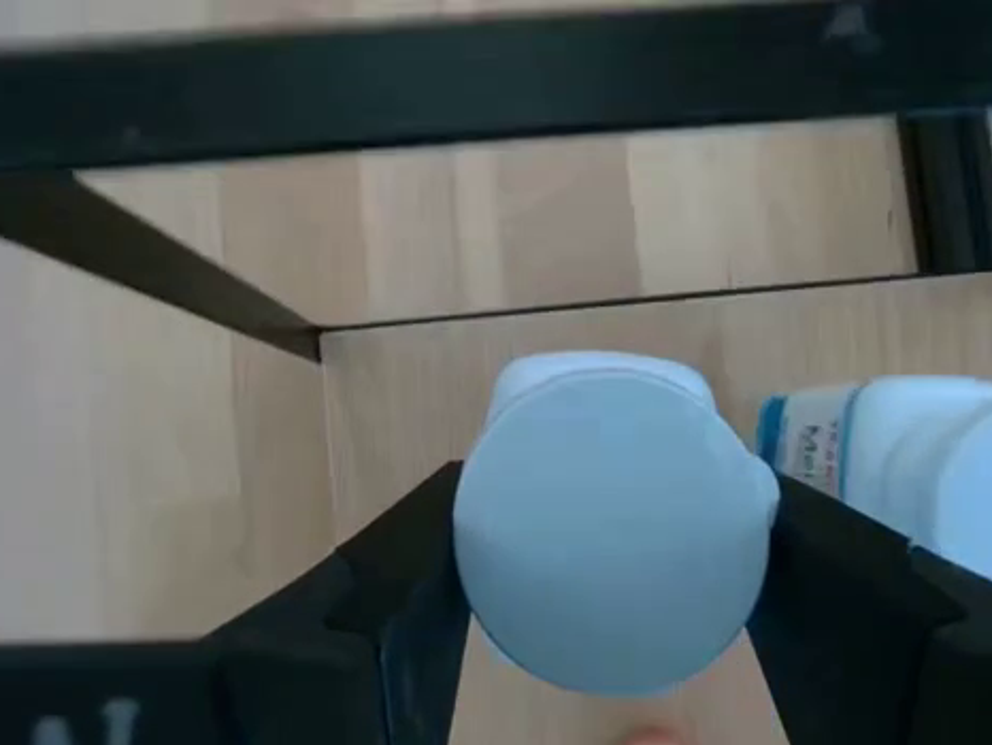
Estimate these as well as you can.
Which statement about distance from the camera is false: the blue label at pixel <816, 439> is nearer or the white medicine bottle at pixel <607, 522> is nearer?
the blue label is nearer
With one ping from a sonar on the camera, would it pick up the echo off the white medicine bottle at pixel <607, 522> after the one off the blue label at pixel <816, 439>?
no
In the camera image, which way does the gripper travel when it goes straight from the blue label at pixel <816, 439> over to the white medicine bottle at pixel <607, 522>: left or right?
left
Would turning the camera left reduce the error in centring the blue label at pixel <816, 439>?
no
